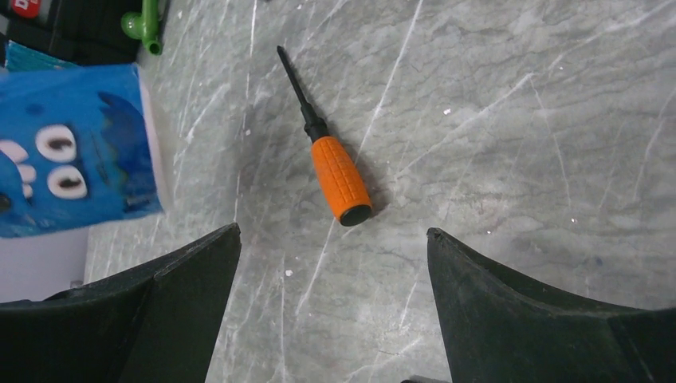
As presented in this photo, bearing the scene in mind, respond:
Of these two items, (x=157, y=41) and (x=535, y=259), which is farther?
(x=157, y=41)

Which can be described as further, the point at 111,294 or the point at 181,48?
the point at 181,48

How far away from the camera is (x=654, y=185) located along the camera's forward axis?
5.54 inches

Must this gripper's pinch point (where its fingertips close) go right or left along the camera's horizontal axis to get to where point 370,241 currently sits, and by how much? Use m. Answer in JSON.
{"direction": "right", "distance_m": 0.023}

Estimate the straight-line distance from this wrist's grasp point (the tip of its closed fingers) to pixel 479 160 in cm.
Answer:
9.5

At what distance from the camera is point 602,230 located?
15.0 cm

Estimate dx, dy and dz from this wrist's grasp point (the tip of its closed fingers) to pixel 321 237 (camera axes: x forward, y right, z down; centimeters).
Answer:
(11.1, -1.1, 1.7)

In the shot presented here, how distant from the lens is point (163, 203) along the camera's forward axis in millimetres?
254

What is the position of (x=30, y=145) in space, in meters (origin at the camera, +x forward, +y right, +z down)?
(0.201, -0.184, -0.026)

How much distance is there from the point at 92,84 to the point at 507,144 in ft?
0.84

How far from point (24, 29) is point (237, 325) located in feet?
1.59

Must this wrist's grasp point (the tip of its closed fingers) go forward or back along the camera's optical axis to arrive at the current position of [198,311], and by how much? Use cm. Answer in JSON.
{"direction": "back", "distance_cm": 3.9}

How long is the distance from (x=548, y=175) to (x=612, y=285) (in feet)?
0.18

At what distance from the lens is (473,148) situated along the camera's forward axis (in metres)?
0.19

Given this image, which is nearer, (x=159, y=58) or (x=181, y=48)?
(x=181, y=48)

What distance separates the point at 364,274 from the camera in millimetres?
231

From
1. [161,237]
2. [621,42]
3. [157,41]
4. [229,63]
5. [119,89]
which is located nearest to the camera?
[621,42]

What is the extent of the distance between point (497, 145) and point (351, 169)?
3.48 inches

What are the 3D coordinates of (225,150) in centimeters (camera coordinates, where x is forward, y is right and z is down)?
(36.0, -12.4, -4.1)

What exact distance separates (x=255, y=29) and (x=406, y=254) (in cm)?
26.9

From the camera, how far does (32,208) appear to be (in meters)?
0.21

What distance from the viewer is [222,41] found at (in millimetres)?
385

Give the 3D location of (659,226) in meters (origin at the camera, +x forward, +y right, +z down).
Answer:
(0.139, 0.128, 0.015)

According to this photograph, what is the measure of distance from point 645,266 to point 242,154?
0.999ft

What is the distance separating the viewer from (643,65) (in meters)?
0.15

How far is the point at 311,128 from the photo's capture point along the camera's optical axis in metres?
0.26

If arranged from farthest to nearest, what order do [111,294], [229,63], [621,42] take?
[229,63], [621,42], [111,294]
